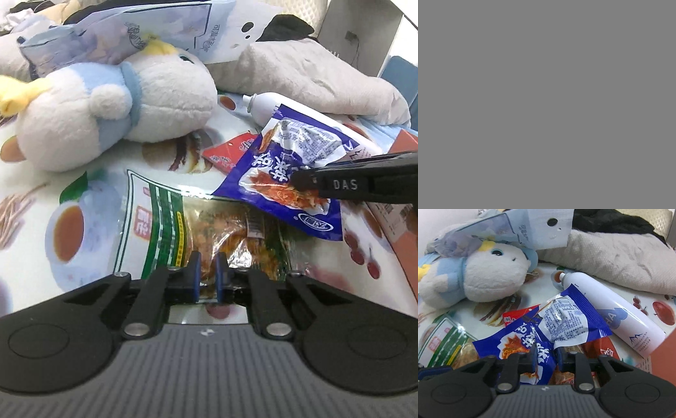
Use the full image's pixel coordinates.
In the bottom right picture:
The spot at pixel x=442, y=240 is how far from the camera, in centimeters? ~18.4 centimeters.
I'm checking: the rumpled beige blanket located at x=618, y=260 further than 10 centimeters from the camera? Yes.
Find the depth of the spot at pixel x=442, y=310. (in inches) ~9.2 inches.
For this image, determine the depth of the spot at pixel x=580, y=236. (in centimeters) ~29.6 centimeters.
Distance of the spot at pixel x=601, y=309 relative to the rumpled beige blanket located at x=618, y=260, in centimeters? ~18.8 centimeters.
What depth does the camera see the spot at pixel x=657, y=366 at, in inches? ~4.4 inches.
